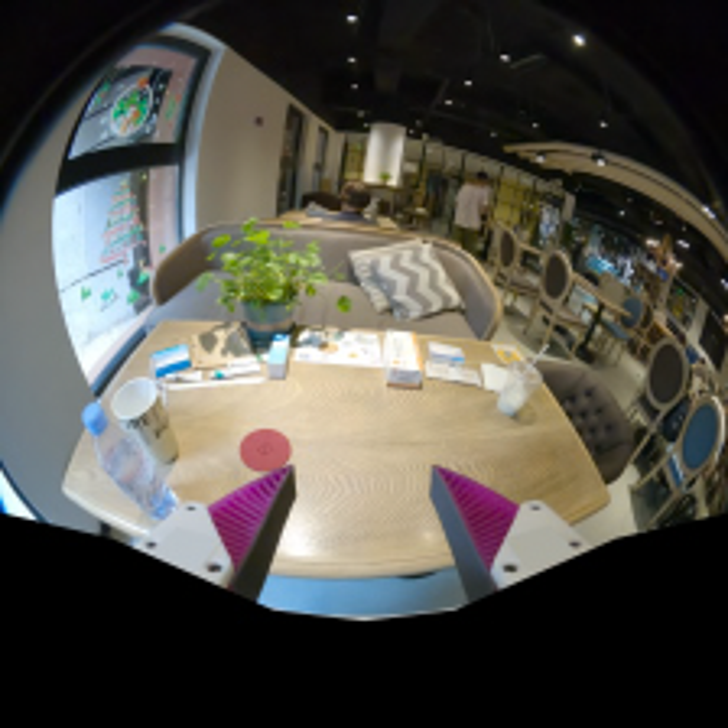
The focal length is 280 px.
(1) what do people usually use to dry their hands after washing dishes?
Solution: A kitchen towel
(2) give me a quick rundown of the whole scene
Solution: It's a cafe-like interior with a wooden table in front, holding a potted plant, cups, a bottle, small boxes and a round red disc. A curved grey sofa with a zigzag-patterned pillow sits behind it, with a window on the left. More chairs and a couple of people are further back, and two gripper jaws show at the bottom.
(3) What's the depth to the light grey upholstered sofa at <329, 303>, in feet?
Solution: I'd say 4.6 ft.
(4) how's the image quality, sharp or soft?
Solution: A bit soft, with fisheye distortion
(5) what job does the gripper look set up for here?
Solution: Probably picking up or moving tabletop items
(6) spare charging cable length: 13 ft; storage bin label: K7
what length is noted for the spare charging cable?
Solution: 13 ft
